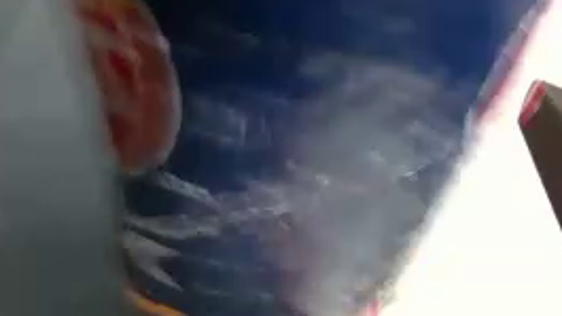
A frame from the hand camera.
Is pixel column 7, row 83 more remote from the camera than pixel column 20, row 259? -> Yes
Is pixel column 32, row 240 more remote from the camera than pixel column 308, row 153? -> Yes
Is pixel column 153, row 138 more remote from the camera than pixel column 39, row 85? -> No
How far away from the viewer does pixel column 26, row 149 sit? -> About 9.8 inches
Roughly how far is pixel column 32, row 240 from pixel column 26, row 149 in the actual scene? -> About 1.5 inches
